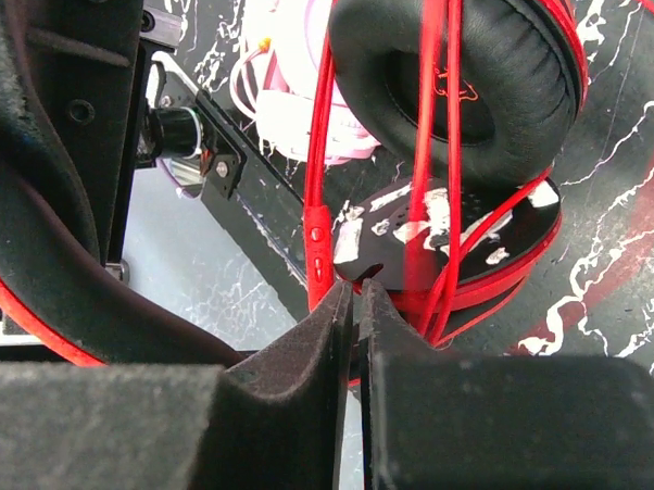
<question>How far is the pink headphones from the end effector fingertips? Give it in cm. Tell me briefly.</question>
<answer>Around 26.1 centimeters to the pink headphones.</answer>
